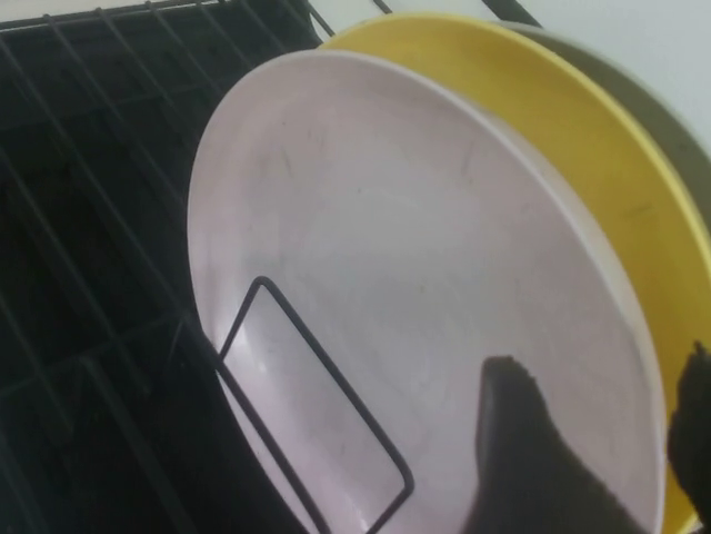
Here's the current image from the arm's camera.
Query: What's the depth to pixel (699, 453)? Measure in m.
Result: 0.111
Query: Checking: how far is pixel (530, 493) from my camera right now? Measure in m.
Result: 0.072
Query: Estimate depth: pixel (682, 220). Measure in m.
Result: 0.153
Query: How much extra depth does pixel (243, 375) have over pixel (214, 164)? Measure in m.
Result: 0.039
